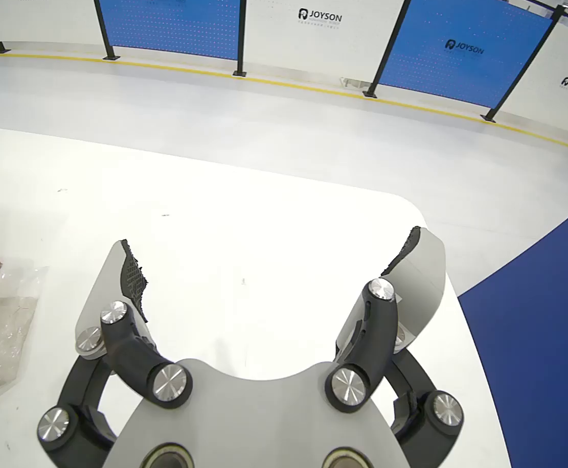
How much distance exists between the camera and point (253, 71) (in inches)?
93.76

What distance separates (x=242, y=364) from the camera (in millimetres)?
257

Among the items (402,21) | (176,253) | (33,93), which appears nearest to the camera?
(176,253)

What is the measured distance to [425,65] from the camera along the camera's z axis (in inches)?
89.90

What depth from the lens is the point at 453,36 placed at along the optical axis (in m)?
2.083

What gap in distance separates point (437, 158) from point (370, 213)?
1894 millimetres

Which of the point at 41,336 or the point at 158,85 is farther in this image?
the point at 158,85

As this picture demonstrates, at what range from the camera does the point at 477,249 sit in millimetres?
1368

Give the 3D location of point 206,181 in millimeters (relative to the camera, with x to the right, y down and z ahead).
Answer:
(-140, -90, 416)

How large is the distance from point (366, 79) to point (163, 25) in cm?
207.3

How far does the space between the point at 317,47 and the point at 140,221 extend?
2624 mm

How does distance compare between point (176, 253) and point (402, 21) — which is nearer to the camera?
point (176, 253)

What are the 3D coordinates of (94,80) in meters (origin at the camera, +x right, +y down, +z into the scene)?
(-1.675, -1.338, 1.913)

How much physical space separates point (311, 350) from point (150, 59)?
316.3 centimetres

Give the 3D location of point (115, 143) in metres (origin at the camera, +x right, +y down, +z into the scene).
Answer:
(-1.076, -0.567, 1.439)

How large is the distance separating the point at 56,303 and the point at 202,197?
22.5 centimetres

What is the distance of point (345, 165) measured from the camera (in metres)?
1.655

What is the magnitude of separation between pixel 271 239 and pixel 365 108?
95.03 inches

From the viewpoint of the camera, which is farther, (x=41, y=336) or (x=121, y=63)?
(x=121, y=63)

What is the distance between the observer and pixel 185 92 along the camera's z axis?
1.982m

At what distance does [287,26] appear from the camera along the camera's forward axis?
6.859 feet

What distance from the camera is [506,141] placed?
2.374 metres

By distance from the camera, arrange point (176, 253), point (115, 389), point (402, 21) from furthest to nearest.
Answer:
1. point (402, 21)
2. point (176, 253)
3. point (115, 389)
